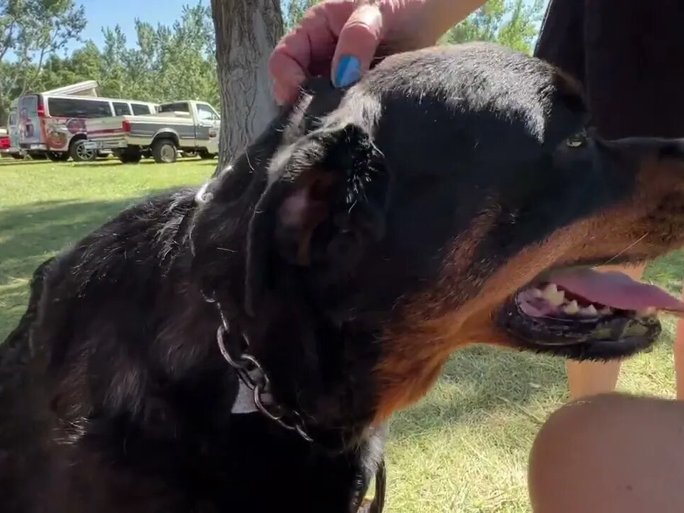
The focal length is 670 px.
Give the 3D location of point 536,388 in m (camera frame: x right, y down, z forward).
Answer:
(1.02, 0.69, 3.50)

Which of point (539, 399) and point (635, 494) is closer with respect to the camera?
point (635, 494)

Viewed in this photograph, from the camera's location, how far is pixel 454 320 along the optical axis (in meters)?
1.68

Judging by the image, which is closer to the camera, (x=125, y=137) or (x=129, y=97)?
(x=125, y=137)

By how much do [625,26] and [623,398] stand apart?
128cm

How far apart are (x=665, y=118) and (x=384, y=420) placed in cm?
145

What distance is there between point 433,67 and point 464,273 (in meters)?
0.53

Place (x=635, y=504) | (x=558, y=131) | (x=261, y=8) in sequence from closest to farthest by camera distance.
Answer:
1. (x=635, y=504)
2. (x=558, y=131)
3. (x=261, y=8)

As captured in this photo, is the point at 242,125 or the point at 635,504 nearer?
the point at 635,504

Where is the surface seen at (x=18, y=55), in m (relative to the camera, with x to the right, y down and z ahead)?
(-26.42, -16.43, 55.08)

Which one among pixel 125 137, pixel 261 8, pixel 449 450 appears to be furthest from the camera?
pixel 125 137

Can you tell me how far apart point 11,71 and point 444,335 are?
211ft

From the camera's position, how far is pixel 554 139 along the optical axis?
1680 mm

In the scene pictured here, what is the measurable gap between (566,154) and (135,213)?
3.72ft

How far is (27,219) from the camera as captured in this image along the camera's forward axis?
9.93 m

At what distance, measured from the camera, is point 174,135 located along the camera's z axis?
25870 millimetres

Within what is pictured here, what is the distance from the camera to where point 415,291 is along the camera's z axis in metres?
1.59

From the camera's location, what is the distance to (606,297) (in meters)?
1.90

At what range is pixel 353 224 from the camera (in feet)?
4.94

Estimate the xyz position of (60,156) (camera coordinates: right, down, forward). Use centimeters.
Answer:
(-1188, -422, 2845)

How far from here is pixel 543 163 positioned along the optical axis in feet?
5.44

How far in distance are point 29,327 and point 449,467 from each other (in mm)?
1859

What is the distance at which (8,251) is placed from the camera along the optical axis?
296 inches
